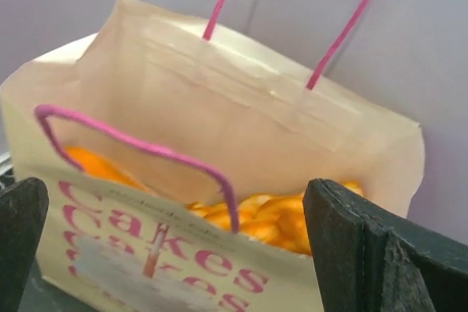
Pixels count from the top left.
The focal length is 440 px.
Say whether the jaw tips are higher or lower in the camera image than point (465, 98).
lower
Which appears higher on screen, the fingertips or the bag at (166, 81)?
the bag at (166, 81)
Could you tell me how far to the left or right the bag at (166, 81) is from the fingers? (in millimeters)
13 to the left
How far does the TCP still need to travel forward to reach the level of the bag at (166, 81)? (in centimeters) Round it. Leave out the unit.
16
